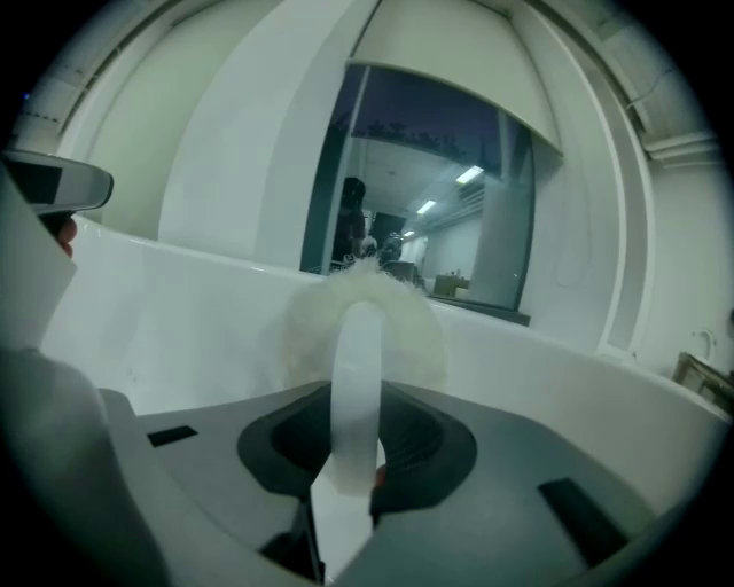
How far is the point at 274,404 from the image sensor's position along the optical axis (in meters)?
0.071
